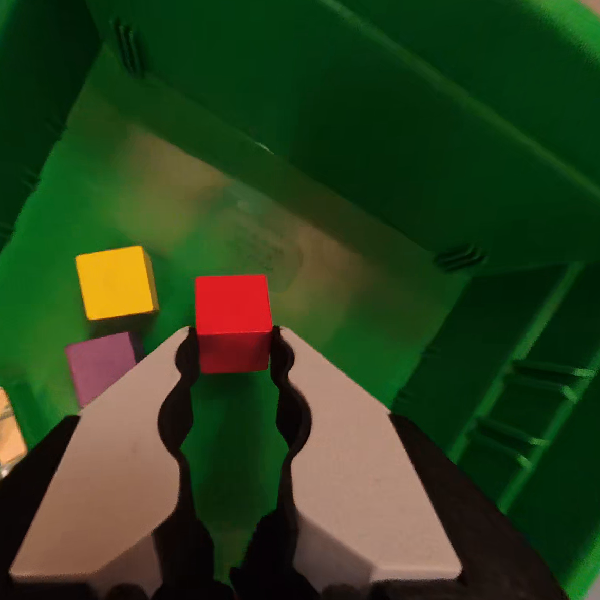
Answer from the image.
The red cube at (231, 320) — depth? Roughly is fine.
14cm.
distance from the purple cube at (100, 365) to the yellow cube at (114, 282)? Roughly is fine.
3cm.
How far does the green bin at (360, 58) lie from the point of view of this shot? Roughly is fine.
13cm.
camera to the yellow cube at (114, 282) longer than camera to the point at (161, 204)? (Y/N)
N.
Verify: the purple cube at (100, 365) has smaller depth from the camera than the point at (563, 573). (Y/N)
N.
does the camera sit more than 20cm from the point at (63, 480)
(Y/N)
N.
